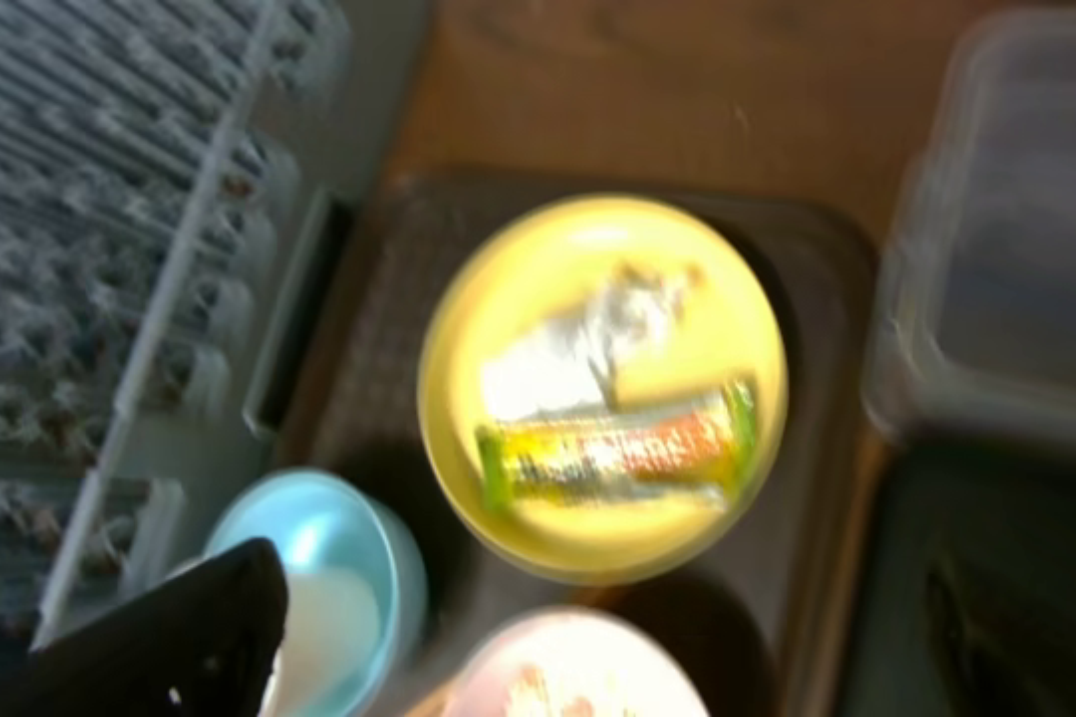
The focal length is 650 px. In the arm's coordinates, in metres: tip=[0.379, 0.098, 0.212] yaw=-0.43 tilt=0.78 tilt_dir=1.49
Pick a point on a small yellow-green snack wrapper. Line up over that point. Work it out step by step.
Small yellow-green snack wrapper: at (672, 449)
Spot straight below the gripper: (743, 567)
Error right in the picture ≈ -0.029 m
Error up in the picture ≈ 0.053 m
Picture right, in the arm's axes = (cos(yaw), sin(yaw)) = (cos(-0.43), sin(-0.43)) = (0.909, -0.417)
Picture up, in the arm's axes = (-sin(yaw), cos(yaw)) = (0.417, 0.909)
Move = error right × picture right + error up × picture up = -0.029 × (0.909, -0.417) + 0.053 × (0.417, 0.909) = (-0.004, 0.060) m
Goal = tip + move = (0.379, 0.098) + (-0.004, 0.060) = (0.375, 0.158) m
Distance to move = √((-0.004)² + 0.060²) = 0.060 m
Already lined up (within 0.02 m)? 0.060 ≥ 0.02, so no
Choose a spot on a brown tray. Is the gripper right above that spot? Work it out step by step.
Brown tray: at (730, 610)
Spot straight below the gripper: (743, 567)
Error right in the picture ≈ -0.007 m
Error up in the picture ≈ -0.019 m
Picture right, in the arm's axes = (cos(yaw), sin(yaw)) = (cos(-0.43), sin(-0.43)) = (0.909, -0.417)
Picture up, in the arm's axes = (-sin(yaw), cos(yaw)) = (0.417, 0.909)
Move = error right × picture right + error up × picture up = -0.007 × (0.909, -0.417) + (-0.019) × (0.417, 0.909) = (-0.014, -0.014) m
Goal = tip + move = (0.379, 0.098) + (-0.014, -0.014) = (0.365, 0.084) m
Distance to move = √((-0.014)² + (-0.014)²) = 0.01980 m
Lined up (within 0.02 m)? 0.01980 < 0.02, so yes
